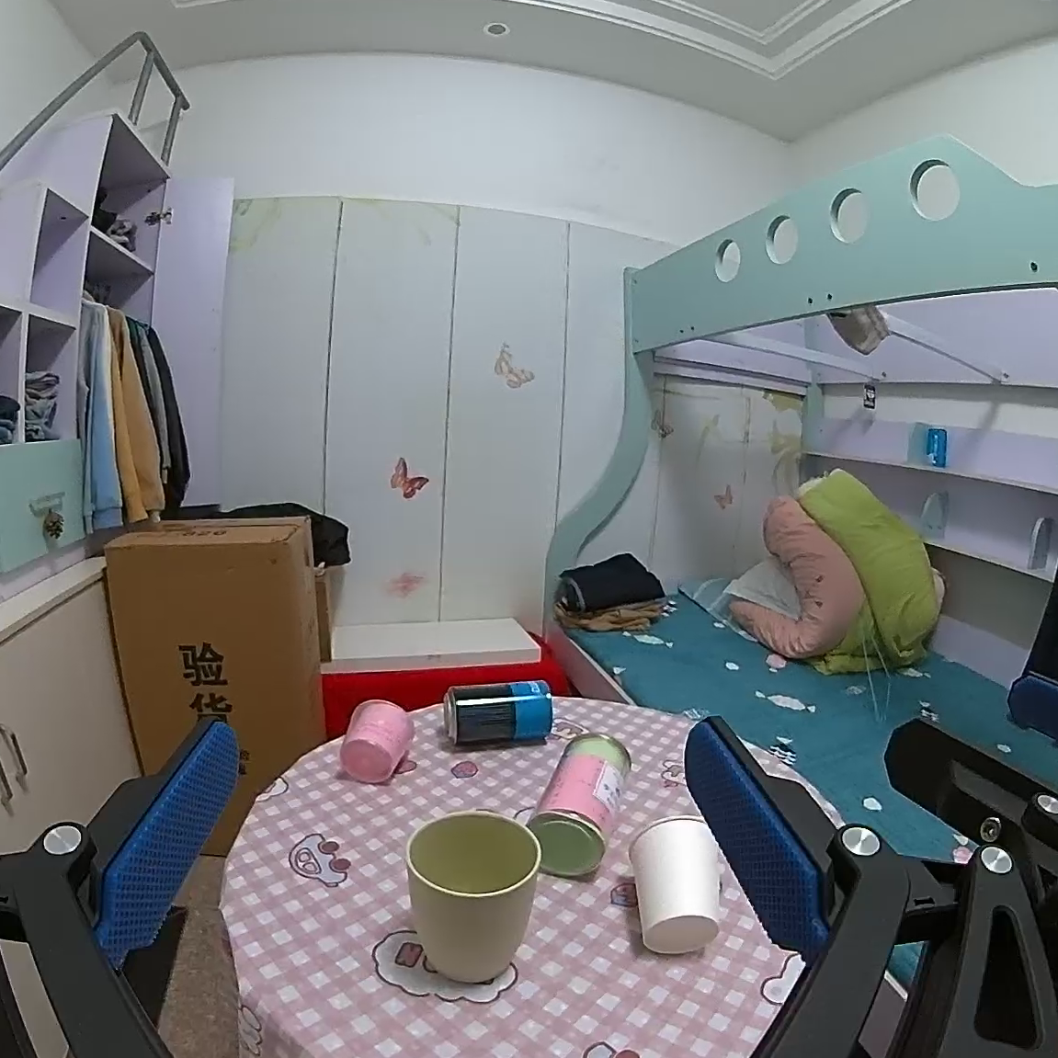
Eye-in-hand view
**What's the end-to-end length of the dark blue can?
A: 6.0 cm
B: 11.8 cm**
B

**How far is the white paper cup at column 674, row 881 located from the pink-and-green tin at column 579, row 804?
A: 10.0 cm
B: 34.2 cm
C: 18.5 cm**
A

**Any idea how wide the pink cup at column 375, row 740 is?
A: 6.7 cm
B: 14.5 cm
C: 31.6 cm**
A

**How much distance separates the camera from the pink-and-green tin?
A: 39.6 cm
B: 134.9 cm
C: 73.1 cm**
A

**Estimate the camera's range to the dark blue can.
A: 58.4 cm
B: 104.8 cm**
A

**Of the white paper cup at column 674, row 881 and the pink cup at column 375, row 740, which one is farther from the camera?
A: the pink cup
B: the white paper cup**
A

